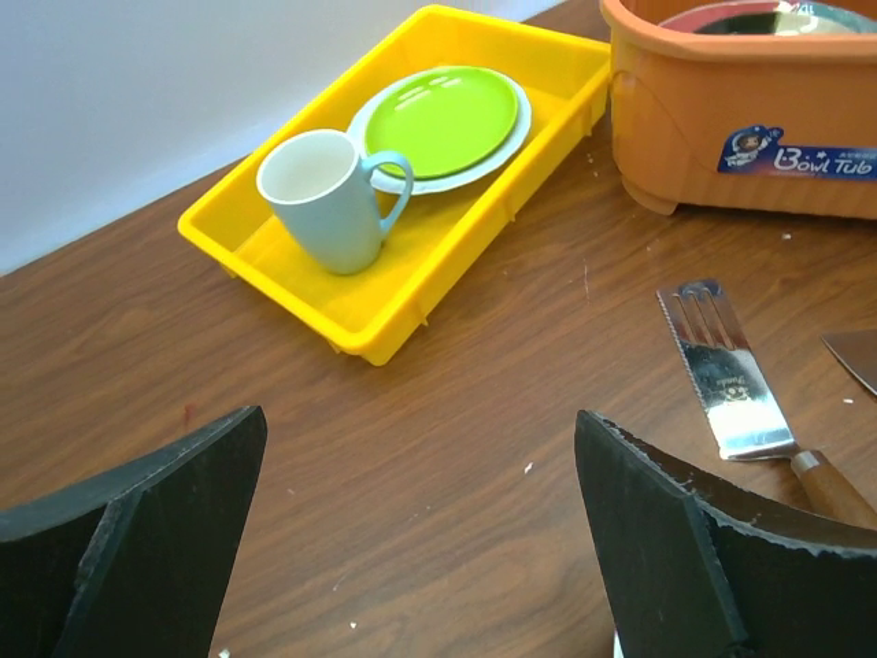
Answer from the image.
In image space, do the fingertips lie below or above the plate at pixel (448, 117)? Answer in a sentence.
In the image, the fingertips are below the plate at pixel (448, 117).
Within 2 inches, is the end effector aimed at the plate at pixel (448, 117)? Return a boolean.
False
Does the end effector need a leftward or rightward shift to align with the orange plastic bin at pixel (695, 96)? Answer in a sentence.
To grasp the orange plastic bin at pixel (695, 96), the jaws have to slide right.
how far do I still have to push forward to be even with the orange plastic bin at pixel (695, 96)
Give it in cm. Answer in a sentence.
Along the tool axis, the orange plastic bin at pixel (695, 96) sits beyond the tool tip by 25.2 centimeters.
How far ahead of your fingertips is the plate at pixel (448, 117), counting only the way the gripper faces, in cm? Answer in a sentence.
Counting only the direction the gripper points, the plate at pixel (448, 117) is ahead of the jaw tips by 41.2 centimeters.
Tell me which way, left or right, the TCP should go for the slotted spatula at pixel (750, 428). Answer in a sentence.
Relative to the end effector, the slotted spatula at pixel (750, 428) falls on the right.
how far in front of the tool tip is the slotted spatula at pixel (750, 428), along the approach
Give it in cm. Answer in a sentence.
Along the gripper's pointing direction, the slotted spatula at pixel (750, 428) lies ahead of the fingertips by 10.4 centimeters.
